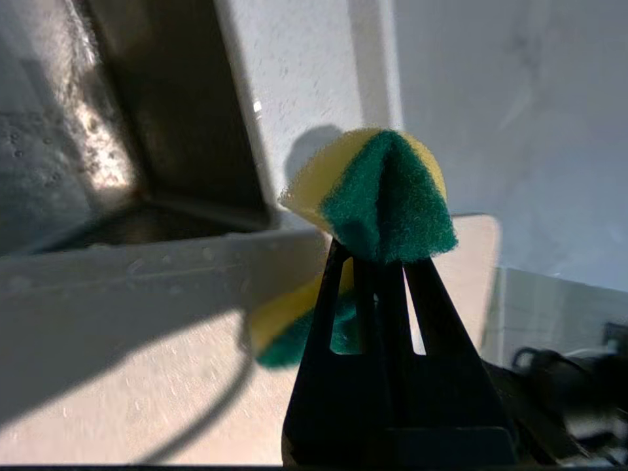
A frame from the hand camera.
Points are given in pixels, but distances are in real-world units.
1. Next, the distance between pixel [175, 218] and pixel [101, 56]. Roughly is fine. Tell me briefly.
20 cm
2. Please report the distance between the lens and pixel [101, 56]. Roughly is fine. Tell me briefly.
Looks like 49 cm.
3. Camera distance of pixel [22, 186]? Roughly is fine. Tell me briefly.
Maybe 47 cm.
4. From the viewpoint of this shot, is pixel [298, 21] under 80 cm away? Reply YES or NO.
YES
